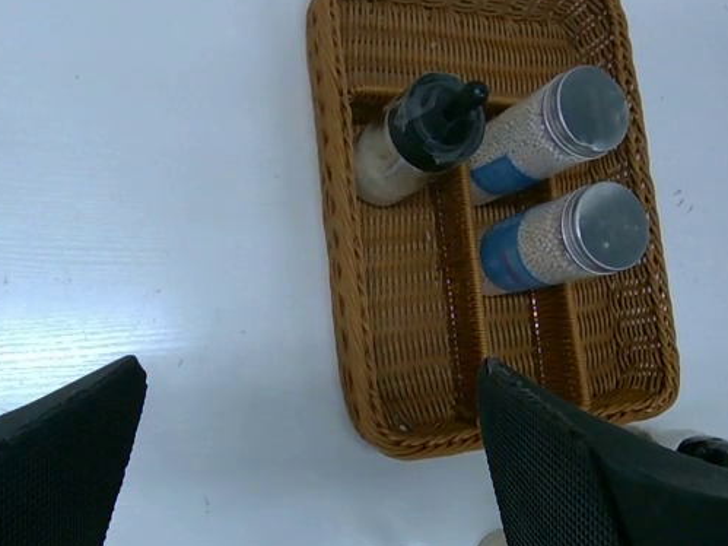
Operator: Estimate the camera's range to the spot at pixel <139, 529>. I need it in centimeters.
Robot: about 37.8 cm
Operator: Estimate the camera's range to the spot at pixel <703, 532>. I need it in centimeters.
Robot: about 5.8 cm
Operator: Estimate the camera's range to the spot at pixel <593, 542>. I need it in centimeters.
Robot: about 8.2 cm
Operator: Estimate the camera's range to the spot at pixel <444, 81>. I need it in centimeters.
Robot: about 38.6 cm
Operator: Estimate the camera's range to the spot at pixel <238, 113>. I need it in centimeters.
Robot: about 45.5 cm
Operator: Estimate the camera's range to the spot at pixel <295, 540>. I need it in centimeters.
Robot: about 41.6 cm
